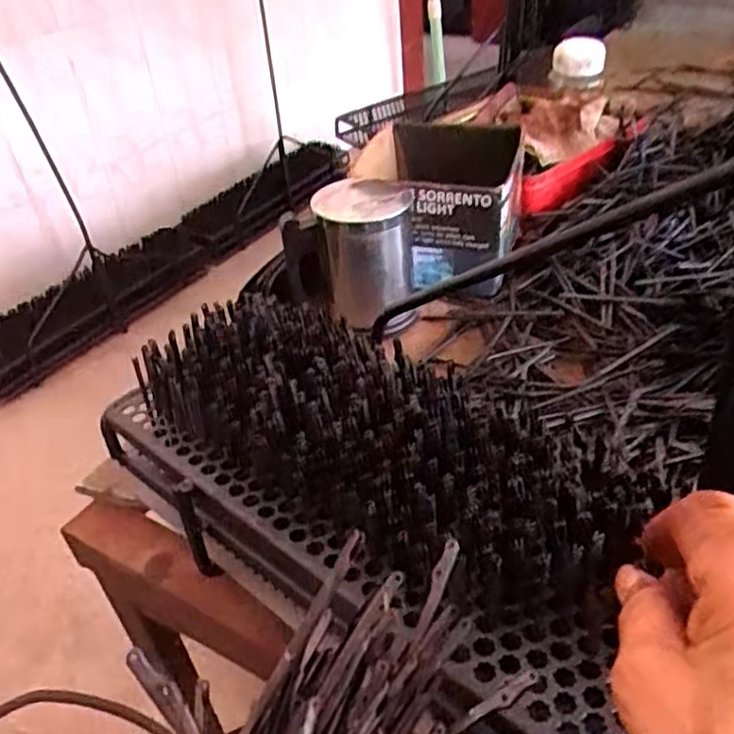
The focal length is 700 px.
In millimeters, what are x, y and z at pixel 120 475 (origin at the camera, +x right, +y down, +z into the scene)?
(-167, 74, 476)

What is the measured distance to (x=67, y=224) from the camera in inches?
56.46

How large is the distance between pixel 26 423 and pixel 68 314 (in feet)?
0.884

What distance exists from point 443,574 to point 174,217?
1961mm

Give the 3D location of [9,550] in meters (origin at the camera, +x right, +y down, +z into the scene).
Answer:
(-0.602, 0.309, 1.182)

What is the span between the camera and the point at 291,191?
189.1 cm

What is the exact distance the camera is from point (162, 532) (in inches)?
18.36

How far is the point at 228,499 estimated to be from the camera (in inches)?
13.99

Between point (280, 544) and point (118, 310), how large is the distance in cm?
140.2

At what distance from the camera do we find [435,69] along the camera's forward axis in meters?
2.495

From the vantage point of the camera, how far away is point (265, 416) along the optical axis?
1.147 feet

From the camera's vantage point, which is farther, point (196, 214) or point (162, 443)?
point (196, 214)

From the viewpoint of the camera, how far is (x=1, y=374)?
1.485 meters

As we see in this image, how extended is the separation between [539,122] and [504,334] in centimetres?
39.9

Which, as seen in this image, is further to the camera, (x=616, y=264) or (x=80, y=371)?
(x=80, y=371)

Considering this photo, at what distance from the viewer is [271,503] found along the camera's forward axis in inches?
13.81

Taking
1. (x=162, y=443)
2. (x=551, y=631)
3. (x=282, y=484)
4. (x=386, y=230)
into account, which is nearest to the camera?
(x=551, y=631)

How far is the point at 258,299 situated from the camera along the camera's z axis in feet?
1.486

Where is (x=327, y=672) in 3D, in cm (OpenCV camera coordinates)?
(-1.3, 9.7, 22.4)

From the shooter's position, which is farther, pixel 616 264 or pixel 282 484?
pixel 616 264

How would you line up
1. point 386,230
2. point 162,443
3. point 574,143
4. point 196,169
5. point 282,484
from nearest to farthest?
1. point 282,484
2. point 162,443
3. point 386,230
4. point 574,143
5. point 196,169

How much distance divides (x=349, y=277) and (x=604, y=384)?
0.214 m

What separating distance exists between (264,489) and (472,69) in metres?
1.174
